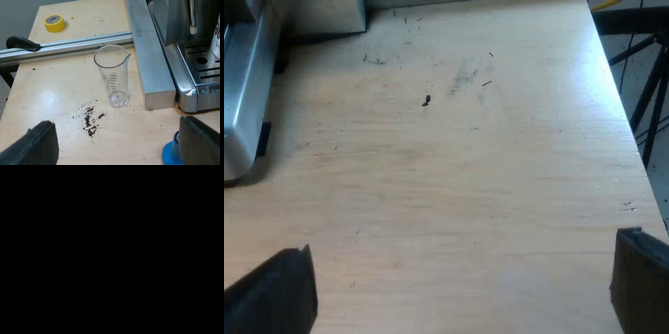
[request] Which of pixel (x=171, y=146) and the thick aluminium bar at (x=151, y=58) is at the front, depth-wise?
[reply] pixel (x=171, y=146)
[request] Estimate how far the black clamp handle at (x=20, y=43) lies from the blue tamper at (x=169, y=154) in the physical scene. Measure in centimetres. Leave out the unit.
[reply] 41.5
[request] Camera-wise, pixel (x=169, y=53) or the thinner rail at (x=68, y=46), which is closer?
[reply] pixel (x=169, y=53)
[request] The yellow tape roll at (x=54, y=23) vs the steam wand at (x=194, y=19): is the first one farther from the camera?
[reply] yes
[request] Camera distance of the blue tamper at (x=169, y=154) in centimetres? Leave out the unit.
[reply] 31.2
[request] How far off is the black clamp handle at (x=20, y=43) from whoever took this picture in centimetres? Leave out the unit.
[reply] 50.3
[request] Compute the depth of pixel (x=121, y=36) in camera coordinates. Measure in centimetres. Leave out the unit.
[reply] 49.8
